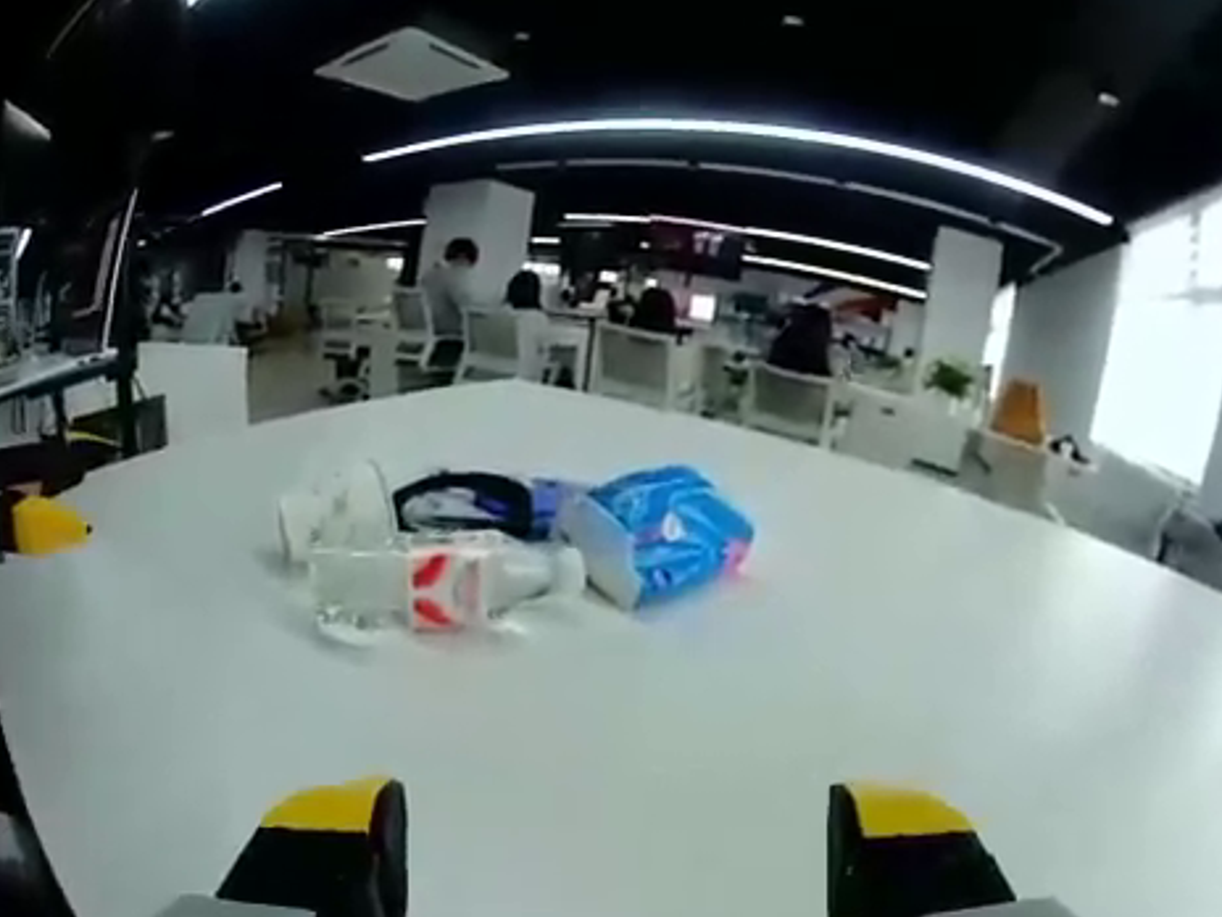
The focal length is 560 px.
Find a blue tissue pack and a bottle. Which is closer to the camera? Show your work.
Blue tissue pack: at (657, 533), depth ≈ 42.1 cm
Bottle: at (412, 583), depth ≈ 32.6 cm
Compare the depths: 32.6 < 42.1
Closer: bottle
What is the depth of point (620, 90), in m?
3.313
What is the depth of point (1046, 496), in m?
2.469
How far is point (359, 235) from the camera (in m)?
4.878
